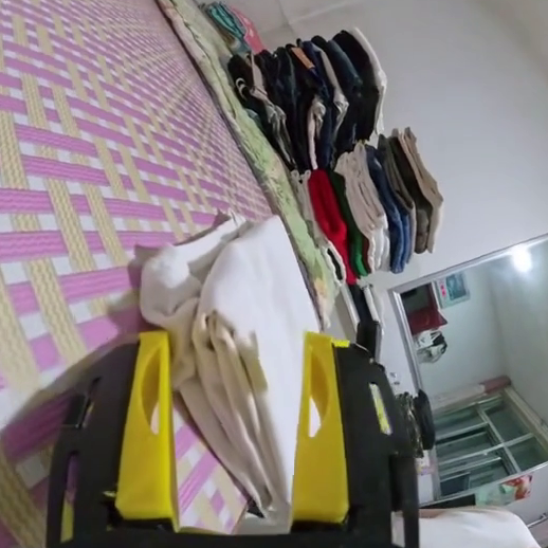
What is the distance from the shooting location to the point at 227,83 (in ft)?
2.47

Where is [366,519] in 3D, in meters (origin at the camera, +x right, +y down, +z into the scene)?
(0.023, 0.054, 0.051)

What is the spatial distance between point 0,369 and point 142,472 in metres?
0.07

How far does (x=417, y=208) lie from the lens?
71.2 centimetres

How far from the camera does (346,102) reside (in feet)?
2.69

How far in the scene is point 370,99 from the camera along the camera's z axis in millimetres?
825

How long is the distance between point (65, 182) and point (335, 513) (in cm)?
19.8

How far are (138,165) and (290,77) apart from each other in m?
0.72

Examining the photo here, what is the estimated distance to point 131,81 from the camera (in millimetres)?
296

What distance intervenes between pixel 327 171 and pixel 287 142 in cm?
19.6

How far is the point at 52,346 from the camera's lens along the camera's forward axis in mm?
100

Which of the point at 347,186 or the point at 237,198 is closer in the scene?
the point at 237,198

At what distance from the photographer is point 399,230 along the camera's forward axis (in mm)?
742

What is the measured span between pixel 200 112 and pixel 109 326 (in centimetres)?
51.4

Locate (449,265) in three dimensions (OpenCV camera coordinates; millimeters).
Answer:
(1038, -89, 1630)

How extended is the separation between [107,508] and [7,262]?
0.11m

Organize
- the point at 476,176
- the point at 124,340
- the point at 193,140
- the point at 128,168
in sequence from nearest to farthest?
the point at 124,340 → the point at 128,168 → the point at 193,140 → the point at 476,176

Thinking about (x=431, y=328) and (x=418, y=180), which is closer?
(x=418, y=180)

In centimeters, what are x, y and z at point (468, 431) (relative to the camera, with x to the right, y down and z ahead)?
(253.3, 183.6, 299.2)

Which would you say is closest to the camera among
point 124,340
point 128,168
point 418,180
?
point 124,340

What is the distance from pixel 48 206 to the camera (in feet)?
0.42

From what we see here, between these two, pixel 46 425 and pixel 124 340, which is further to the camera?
pixel 124 340

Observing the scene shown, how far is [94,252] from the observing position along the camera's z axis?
0.485ft
